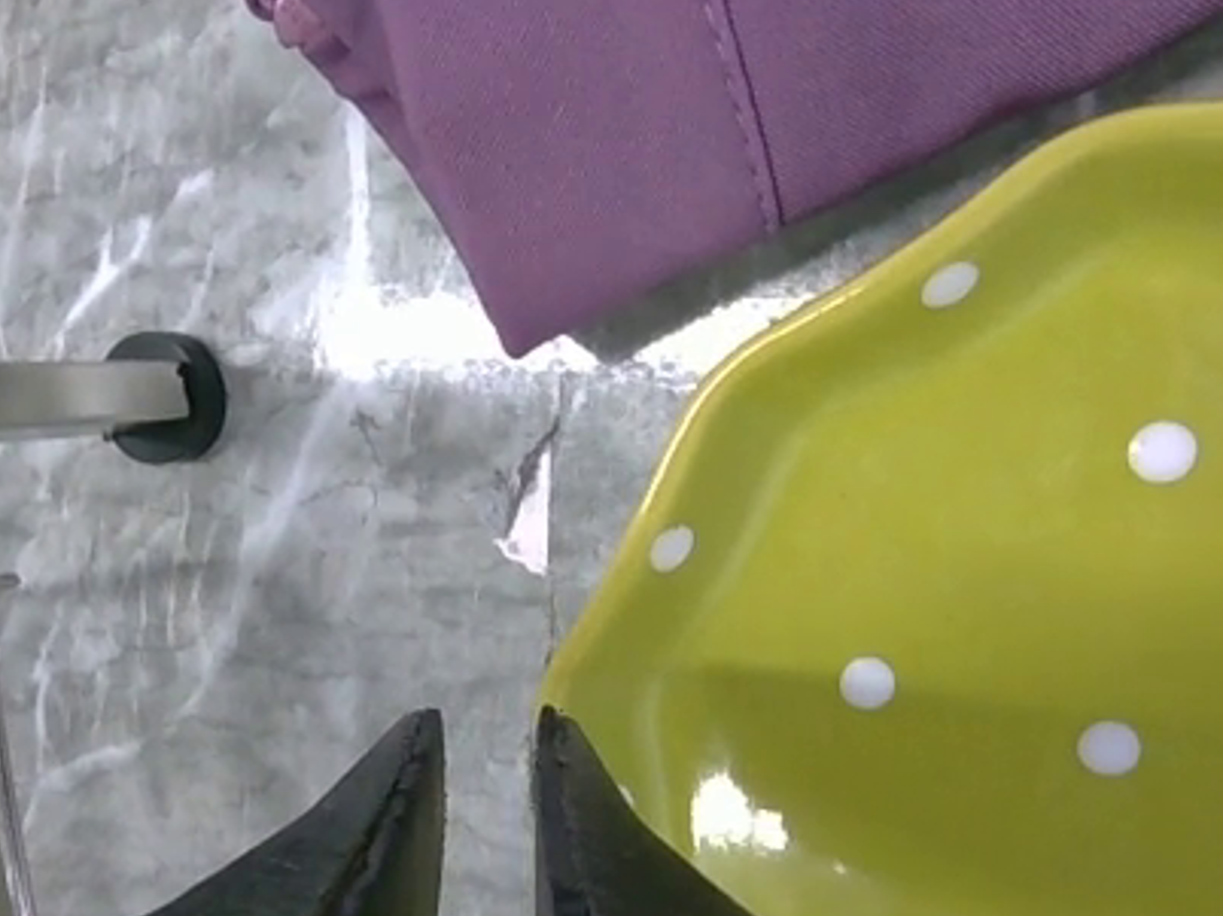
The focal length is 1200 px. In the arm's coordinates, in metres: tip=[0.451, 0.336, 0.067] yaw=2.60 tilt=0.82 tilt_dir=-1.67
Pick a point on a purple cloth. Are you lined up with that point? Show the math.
Purple cloth: pixel (622, 71)
Spot straight below the gripper: (568, 702)
Offset right in the image ≈ 0.015 m
Offset up in the image ≈ 0.080 m
Image right, in the arm's axes = (cos(yaw), sin(yaw)) = (cos(2.60), sin(2.60)) = (-0.857, 0.516)
Image up, in the arm's axes = (-sin(yaw), cos(yaw)) = (-0.516, -0.857)
Move = offset right × image right + offset up × image up = 0.015 × (-0.857, 0.516) + 0.080 × (-0.516, -0.857) = (-0.054, -0.061) m
New position = tip + move = (0.451, 0.336) + (-0.054, -0.061) = (0.397, 0.275) m
Distance to move = √((-0.054)² + (-0.061)²) = 0.081 m
Lined up (within 0.02 m)? 0.081 ≥ 0.02, so no
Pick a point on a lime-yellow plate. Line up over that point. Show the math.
Lime-yellow plate: pixel (1035, 610)
Spot straight below the gripper: (568, 702)
Offset right in the image ≈ 0.061 m
Offset up in the image ≈ 0.016 m
Image right, in the arm's axes = (cos(yaw), sin(yaw)) = (cos(2.60), sin(2.60)) = (-0.857, 0.516)
Image up, in the arm's axes = (-sin(yaw), cos(yaw)) = (-0.516, -0.857)
Move = offset right × image right + offset up × image up = 0.061 × (-0.857, 0.516) + 0.016 × (-0.516, -0.857) = (-0.061, 0.018) m
New position = tip + move = (0.451, 0.336) + (-0.061, 0.018) = (0.390, 0.354) m
Distance to move = √((-0.061)² + 0.018²) = 0.064 m
Lined up to begin with (within 0.02 m)? 0.064 ≥ 0.02, so no
